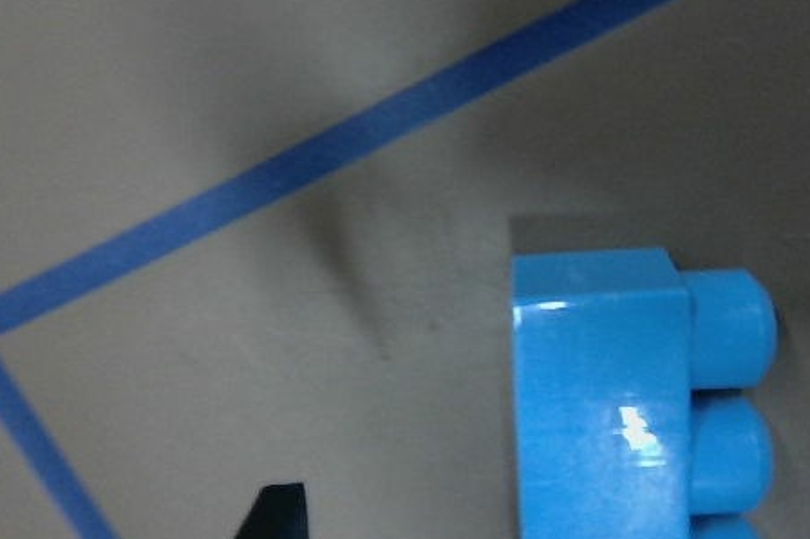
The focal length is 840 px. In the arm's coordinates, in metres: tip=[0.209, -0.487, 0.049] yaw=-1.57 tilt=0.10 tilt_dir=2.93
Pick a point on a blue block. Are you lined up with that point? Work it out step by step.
Blue block: pixel (619, 333)
Spot straight below the gripper: (562, 440)
Offset right in the image ≈ 0.012 m
Offset up in the image ≈ 0.024 m
Image right, in the arm's axes = (cos(yaw), sin(yaw)) = (cos(-1.57), sin(-1.57)) = (0.001, -1.000)
Image up, in the arm's axes = (-sin(yaw), cos(yaw)) = (1.000, 0.001)
Move = offset right × image right + offset up × image up = 0.012 × (0.001, -1.000) + 0.024 × (1.000, 0.001) = (0.024, -0.012) m
New position = tip + move = (0.209, -0.487) + (0.024, -0.012) = (0.233, -0.499) m
Distance to move = √(0.024² + (-0.012)²) = 0.027 m
Lined up (within 0.02 m)? 0.027 ≥ 0.02, so no
